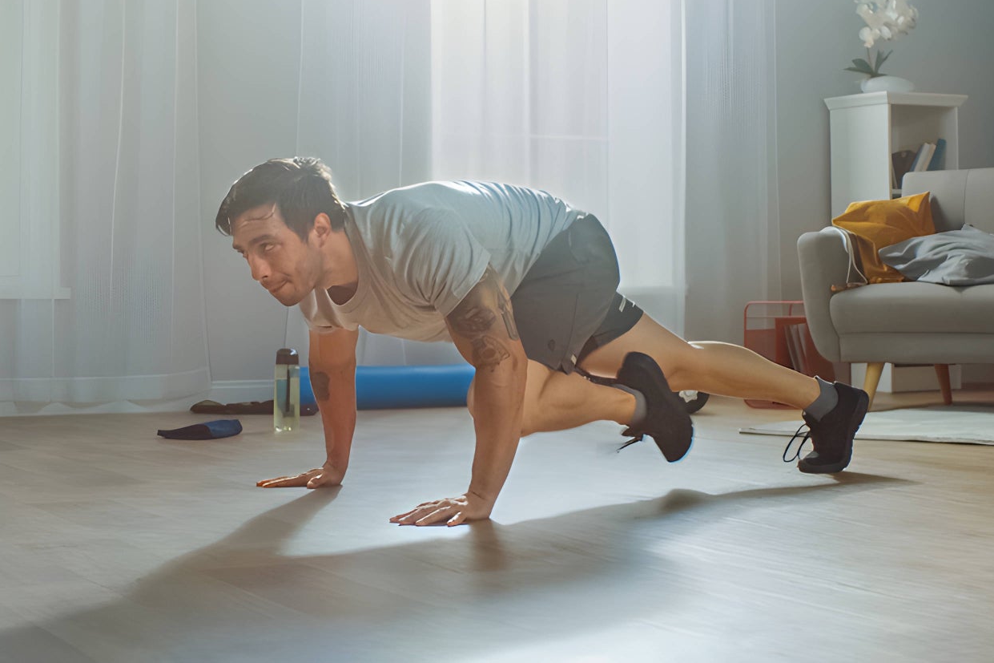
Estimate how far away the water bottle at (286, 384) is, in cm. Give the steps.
Endpoints: (286, 347), (286, 432)
Real size ≈ 23.5 cm
Size in the image = 432 - 347 = 85 px
Focal length ≈ 1300 px
Distance from the camera = focal length · real size / size in the image = 1300 · 23.5 / 85 = 359.4 cm
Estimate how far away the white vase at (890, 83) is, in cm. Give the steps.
Endpoints: (860, 83), (913, 83)
Real size ≈ 21.1 cm
Size in the image = 913 - 860 = 53 px
Distance from the camera = focal length · real size / size in the image = 1300 · 21.1 / 53 = 517.5 cm
